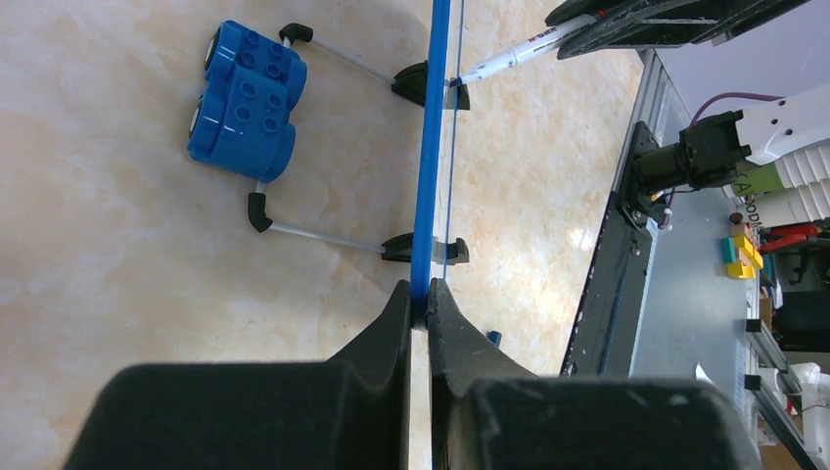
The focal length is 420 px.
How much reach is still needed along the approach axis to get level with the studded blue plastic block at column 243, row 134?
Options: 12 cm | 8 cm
12 cm
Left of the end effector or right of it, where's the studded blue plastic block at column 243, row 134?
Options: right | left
left
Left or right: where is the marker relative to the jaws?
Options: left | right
right
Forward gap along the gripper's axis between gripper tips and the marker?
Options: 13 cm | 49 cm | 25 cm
13 cm
